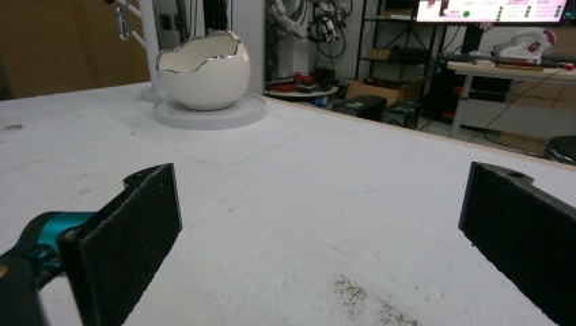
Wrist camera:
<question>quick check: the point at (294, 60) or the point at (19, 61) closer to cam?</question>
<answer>the point at (19, 61)</answer>
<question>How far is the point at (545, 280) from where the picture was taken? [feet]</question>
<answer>roughly 0.2 ft</answer>
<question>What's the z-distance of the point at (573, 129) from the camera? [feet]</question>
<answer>roughly 4.6 ft</answer>
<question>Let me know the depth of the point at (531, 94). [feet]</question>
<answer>roughly 6.0 ft</answer>
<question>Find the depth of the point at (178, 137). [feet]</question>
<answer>roughly 1.2 ft</answer>
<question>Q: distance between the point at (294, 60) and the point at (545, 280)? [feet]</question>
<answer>roughly 10.9 ft</answer>
